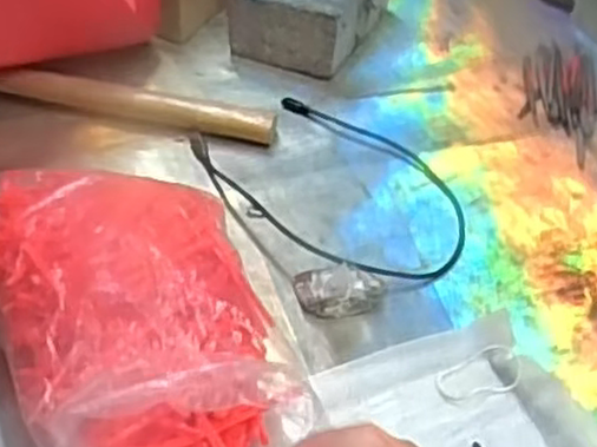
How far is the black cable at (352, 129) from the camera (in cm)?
65.2
